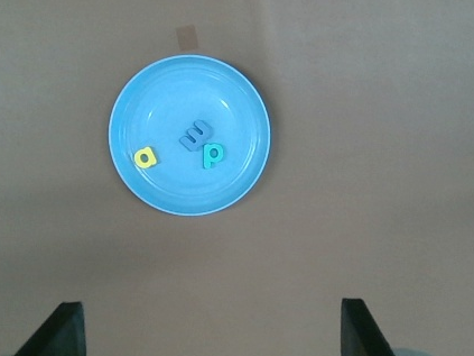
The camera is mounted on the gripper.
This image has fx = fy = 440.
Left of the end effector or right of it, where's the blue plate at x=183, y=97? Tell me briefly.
Left, I think.
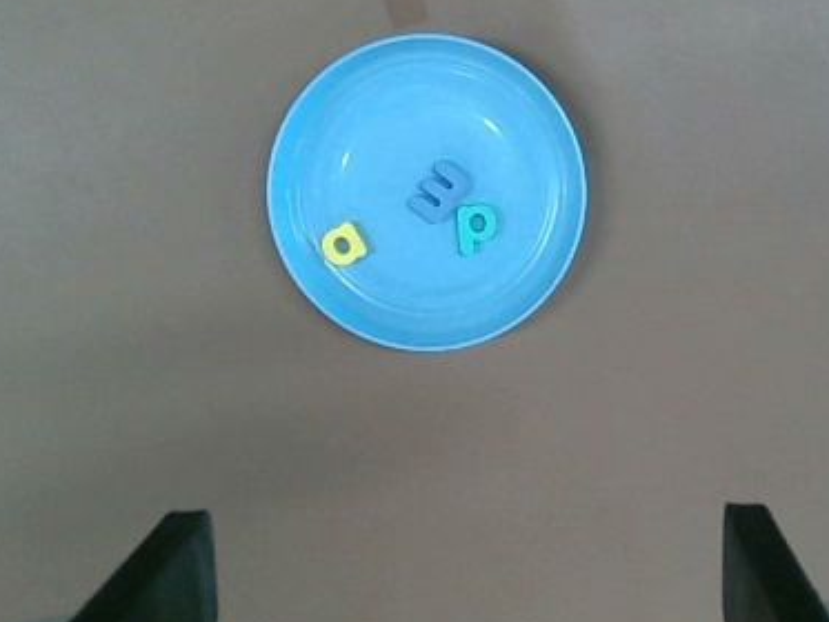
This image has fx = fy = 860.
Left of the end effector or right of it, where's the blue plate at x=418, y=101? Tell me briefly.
Left, I think.
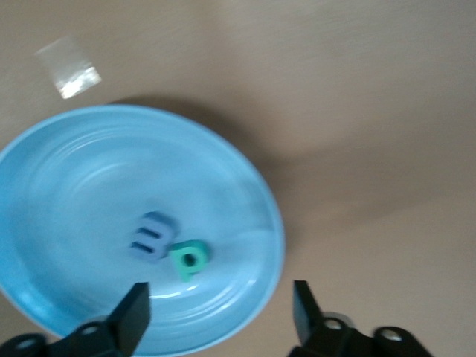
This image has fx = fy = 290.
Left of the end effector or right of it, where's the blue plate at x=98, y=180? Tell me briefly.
Left, I think.
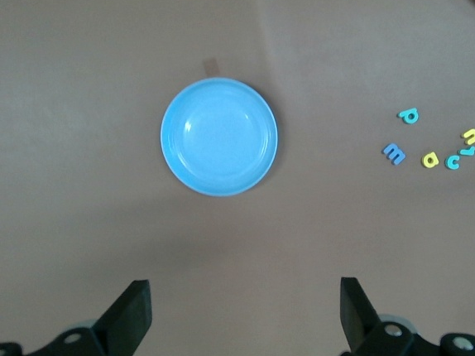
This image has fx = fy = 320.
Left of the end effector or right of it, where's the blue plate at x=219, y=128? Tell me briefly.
Left, I think.
